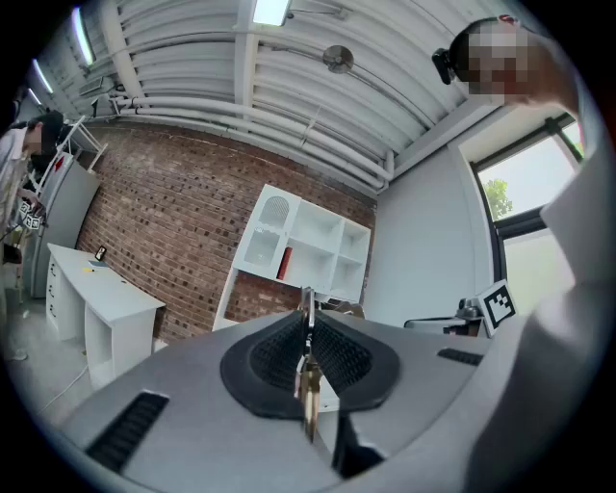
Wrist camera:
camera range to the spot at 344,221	47.6 inches
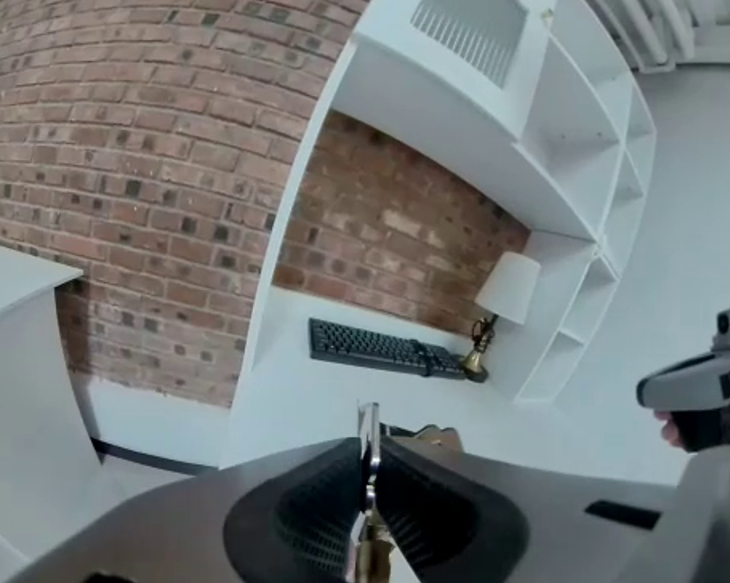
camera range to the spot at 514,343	25.4 inches
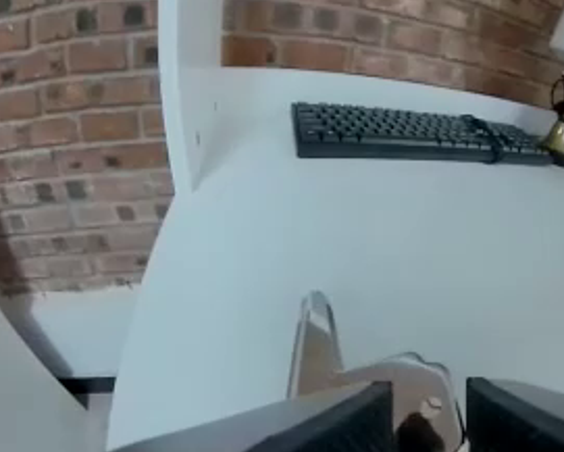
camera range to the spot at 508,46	18.9 inches
